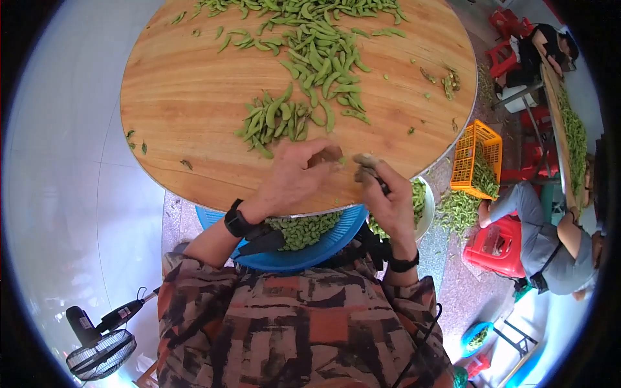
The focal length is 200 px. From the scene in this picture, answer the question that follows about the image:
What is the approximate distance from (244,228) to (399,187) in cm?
22.1

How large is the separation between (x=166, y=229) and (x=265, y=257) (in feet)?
3.93

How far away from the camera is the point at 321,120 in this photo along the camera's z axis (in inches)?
13.19

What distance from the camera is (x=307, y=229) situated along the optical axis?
480 millimetres

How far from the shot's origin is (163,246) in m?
1.16

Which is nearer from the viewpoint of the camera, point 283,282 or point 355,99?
point 283,282

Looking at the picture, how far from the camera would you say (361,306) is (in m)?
0.24

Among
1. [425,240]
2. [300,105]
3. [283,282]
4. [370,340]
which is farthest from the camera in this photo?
[425,240]

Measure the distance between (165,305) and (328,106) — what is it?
43.2cm

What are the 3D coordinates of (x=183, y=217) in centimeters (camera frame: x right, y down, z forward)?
(-83.8, 21.6, 113.8)

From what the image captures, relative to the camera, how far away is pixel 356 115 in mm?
328

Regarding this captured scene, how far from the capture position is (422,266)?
3.449 ft

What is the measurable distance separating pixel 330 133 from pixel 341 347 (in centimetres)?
32.6

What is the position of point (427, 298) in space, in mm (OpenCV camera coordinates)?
(236, 223, 291)

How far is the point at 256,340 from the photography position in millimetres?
182

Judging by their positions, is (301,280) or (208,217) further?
(208,217)

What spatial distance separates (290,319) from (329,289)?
84mm

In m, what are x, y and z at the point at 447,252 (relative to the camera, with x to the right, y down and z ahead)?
(0.955, 0.454, 1.047)

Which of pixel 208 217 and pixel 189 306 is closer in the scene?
pixel 189 306

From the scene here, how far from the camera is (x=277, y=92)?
33.7 cm

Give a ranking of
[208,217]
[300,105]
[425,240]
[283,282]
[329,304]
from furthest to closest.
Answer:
[425,240], [208,217], [300,105], [283,282], [329,304]

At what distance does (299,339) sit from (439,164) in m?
1.26

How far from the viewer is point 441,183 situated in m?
1.07
